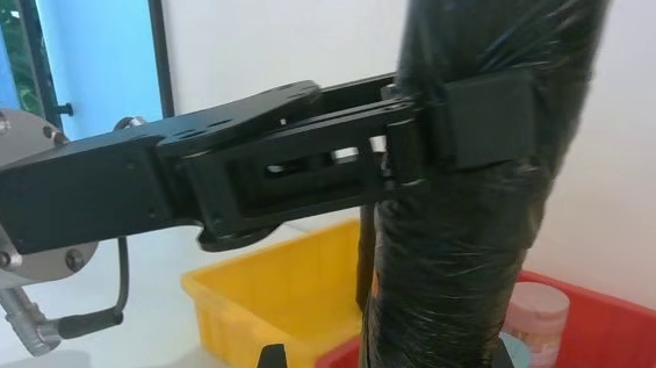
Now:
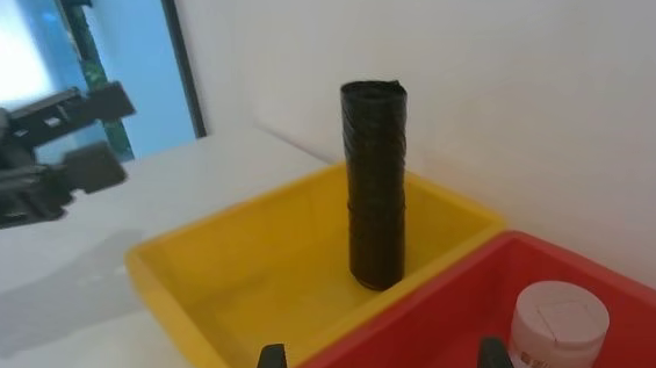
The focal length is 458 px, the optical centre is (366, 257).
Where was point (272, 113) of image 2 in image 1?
hidden
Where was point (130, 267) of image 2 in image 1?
[189, 286]
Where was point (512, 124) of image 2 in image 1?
hidden
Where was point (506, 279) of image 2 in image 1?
hidden
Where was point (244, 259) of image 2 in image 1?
[267, 294]
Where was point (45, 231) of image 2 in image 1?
[65, 283]
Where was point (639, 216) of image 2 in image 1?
[573, 247]
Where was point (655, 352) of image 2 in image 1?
[600, 334]
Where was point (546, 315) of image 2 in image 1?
[526, 298]
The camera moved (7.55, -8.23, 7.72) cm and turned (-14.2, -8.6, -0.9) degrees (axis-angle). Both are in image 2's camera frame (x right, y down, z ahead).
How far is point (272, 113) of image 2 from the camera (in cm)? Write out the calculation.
Same point in image 1: hidden, so can't triangulate
Estimated depth ≈ 65.3 cm
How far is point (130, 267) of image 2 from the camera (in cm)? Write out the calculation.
Same point in image 1: (189, 286)
Lens distortion: small
Without the rotation = (189, 286) rotated by (14.2, 8.6, 0.9) degrees = (263, 170)
Shift in x = 263 − 130 = 133 px
Pixels from centre = 263 − 366 = -103 px
Depth = (focal length × move right − pixels from centre × move ahead) / shift = (458 × 7.55 − (-103) × 7.72) / 133 = (3457.9 − (-795.16)) / 133 = 4253.06 / 133 = 32.0 cm
